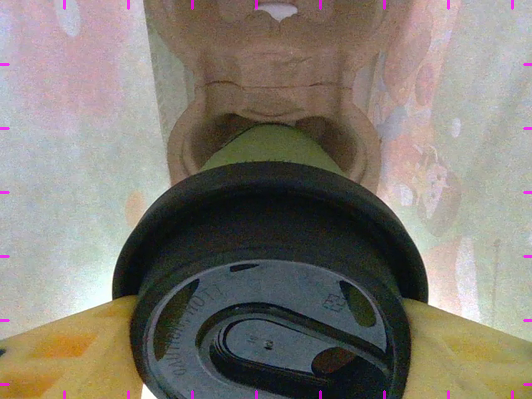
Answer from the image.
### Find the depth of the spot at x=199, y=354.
3.3 in

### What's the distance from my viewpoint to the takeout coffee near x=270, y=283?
3.0 in

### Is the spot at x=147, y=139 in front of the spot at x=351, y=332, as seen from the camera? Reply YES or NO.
NO

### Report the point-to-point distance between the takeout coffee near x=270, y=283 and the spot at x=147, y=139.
6.4 in

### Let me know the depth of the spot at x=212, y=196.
3.1 in

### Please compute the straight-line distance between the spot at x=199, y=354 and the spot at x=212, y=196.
1.6 in

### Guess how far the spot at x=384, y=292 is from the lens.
2.8 in

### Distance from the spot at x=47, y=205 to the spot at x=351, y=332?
9.4 in

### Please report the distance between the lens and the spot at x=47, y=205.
9.3 in

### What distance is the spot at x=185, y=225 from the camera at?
3.2 in

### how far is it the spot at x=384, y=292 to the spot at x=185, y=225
2.0 in

